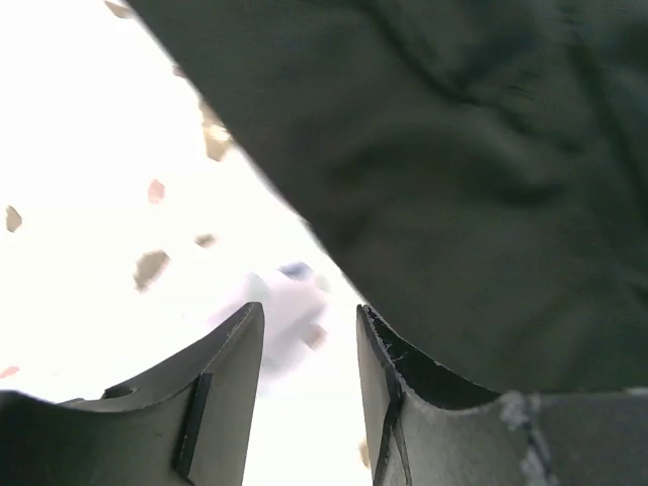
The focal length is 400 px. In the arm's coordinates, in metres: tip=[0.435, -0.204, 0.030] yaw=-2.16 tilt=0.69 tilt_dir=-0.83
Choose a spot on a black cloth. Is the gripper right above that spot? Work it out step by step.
Black cloth: at (456, 142)
Going straight down, the gripper lands at: (301, 297)
Offset right in the image ≈ 0.065 m
Offset up in the image ≈ 0.065 m
Image right, in the arm's axes = (cos(yaw), sin(yaw)) = (cos(-2.16), sin(-2.16)) = (-0.556, -0.831)
Image up, in the arm's axes = (-sin(yaw), cos(yaw)) = (0.831, -0.556)
Move = offset right · image right + offset up · image up = 0.065 · (-0.556, -0.831) + 0.065 · (0.831, -0.556) = (0.018, -0.090) m
New position = tip + move = (0.435, -0.204) + (0.018, -0.090) = (0.453, -0.294) m
Length of the move = √(0.018² + (-0.090)²) = 0.092 m
Lined up (within 0.02 m)? 0.092 ≥ 0.02, so no
